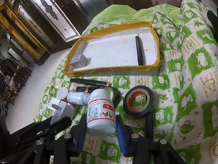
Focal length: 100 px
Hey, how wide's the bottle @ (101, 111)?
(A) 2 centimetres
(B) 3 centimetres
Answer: (B)
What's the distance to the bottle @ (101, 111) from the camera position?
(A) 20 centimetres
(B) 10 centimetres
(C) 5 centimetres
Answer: (B)
